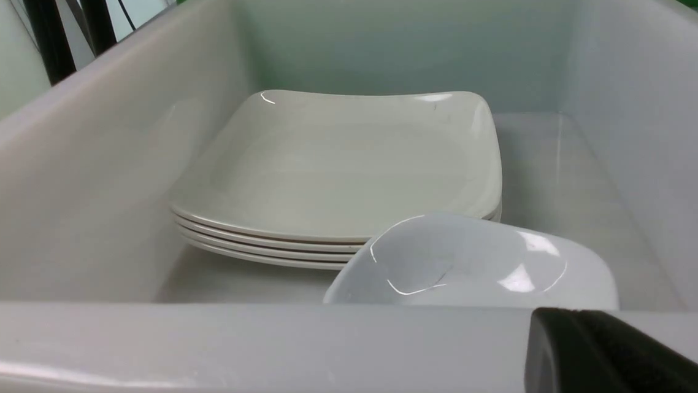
1. Point [619, 277] and point [162, 48]: distance (m)?
0.357 m
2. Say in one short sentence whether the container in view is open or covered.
The container is open at the top.
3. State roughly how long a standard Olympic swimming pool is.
50 metres
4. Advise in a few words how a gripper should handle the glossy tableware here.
Grip the rim gently, avoid knocking it.
5. Camera-to-point [547, 121] range (m)?
0.564 m
6. What is the distance between the camera and point [175, 168] (m)?
0.417 m
7. Where along the depth axis is point [211, 171], counting from the camera (m)?
0.447 m
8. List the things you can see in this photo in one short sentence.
A stack of squarish white plates and a glossy white dish sit in a pale bin, with a dark gripper part at the lower right edge.
